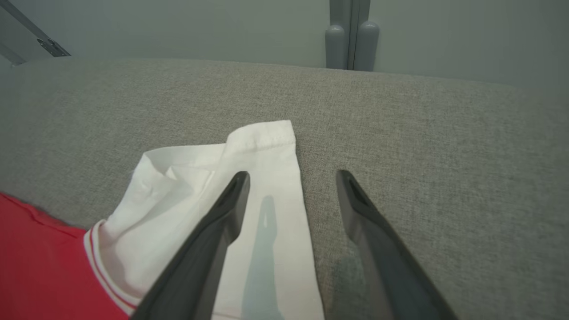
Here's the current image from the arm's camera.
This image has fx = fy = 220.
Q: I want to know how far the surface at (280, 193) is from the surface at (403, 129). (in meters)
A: 0.095 m
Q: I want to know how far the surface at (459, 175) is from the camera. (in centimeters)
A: 12.9 cm
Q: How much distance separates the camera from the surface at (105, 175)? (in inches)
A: 6.4 in
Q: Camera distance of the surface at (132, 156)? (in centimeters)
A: 16.7 cm
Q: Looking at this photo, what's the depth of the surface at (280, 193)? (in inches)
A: 5.3 in
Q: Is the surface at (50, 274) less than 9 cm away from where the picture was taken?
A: no
